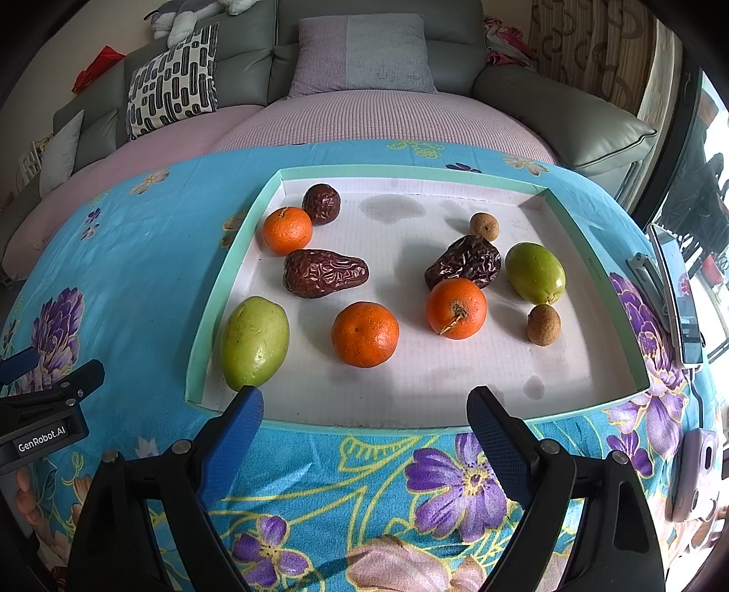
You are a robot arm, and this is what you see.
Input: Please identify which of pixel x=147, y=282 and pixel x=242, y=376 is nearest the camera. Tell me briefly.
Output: Should be pixel x=242, y=376.
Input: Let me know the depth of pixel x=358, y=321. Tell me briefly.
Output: 0.139 metres from the camera.
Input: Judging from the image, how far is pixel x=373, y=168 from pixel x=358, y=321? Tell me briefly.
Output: About 0.175 metres, straight-line.
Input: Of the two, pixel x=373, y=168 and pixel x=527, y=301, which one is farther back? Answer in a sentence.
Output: I'd go with pixel x=373, y=168.
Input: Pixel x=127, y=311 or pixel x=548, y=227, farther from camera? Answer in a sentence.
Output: That's pixel x=548, y=227.
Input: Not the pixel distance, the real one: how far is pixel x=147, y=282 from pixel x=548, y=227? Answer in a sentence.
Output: I'd say 0.399 metres.
